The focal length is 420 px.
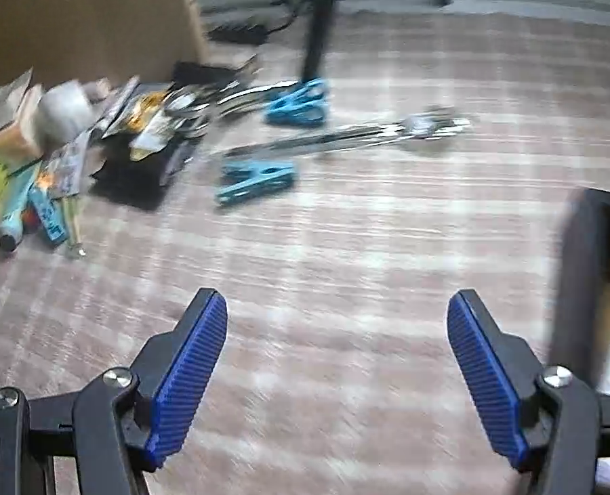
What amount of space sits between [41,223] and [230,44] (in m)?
0.254

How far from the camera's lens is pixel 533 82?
28.2 centimetres

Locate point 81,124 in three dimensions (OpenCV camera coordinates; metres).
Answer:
(-0.207, -0.105, 0.332)

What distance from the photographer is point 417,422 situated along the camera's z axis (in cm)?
18.8

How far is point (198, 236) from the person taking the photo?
271 millimetres

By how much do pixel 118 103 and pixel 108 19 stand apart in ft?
0.289

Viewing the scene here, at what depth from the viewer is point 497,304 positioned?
0.208 meters

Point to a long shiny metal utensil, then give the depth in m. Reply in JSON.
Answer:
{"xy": [349, 138], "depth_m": 0.286}

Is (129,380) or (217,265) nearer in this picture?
(129,380)

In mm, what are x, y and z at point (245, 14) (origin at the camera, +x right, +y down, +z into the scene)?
(-71, -256, 411)

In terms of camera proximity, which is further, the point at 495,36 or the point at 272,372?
the point at 495,36

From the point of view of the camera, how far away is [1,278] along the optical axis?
0.291 metres

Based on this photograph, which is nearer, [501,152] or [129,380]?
[129,380]

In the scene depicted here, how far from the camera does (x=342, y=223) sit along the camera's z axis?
254 millimetres

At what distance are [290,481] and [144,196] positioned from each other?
0.222m

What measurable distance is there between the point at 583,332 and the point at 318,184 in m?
0.184

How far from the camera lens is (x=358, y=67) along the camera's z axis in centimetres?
32.8

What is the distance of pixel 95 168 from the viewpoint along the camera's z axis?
331 mm

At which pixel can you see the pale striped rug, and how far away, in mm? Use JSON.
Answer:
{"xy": [335, 250], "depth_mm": 246}

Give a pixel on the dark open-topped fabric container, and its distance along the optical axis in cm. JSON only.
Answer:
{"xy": [583, 277], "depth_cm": 16.3}

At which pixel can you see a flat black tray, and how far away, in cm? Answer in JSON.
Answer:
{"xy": [139, 168], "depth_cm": 30.2}
